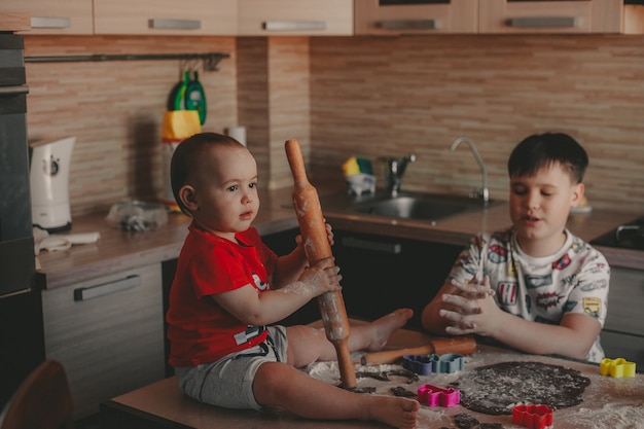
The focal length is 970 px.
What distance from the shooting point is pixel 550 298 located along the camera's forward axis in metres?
2.26

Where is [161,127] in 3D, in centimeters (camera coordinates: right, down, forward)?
(-60, -32, 359)

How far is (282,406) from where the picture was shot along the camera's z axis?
67.3 inches

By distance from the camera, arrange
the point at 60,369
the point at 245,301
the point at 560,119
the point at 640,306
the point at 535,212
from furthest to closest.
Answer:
the point at 560,119 → the point at 640,306 → the point at 535,212 → the point at 245,301 → the point at 60,369

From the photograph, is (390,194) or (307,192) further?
(390,194)

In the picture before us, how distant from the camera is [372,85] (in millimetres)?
3803

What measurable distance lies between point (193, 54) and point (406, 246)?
117 cm

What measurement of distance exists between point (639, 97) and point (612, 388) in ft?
5.43

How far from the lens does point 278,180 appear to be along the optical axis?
3.85m

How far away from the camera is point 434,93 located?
3.66 meters

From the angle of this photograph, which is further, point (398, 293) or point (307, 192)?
point (398, 293)

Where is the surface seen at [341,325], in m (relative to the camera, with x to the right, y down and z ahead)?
(0.04, 0.21, 1.80)

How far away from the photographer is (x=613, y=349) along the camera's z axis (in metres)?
2.77

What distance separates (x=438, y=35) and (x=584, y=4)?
0.75 m

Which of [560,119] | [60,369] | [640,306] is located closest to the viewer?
[60,369]

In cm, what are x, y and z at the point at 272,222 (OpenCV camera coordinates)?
(-16, 3, 318)

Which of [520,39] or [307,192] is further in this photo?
[520,39]

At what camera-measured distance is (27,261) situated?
8.18 ft

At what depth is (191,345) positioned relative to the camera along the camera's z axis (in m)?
1.83

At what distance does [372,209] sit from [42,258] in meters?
1.28

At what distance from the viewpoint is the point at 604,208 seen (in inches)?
132

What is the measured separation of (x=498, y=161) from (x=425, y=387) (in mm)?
1894

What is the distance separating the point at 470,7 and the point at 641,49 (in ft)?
1.90
